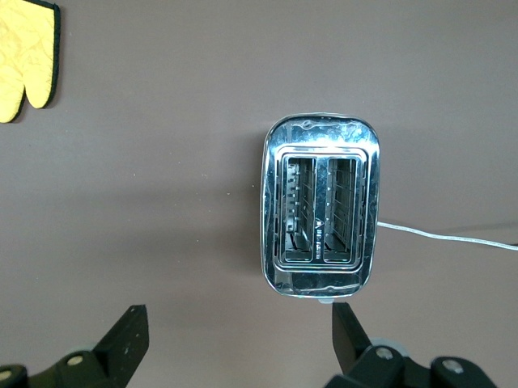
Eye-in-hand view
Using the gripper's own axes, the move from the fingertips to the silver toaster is 9.1 cm to the right, 0.5 cm up and 25.2 cm forward.
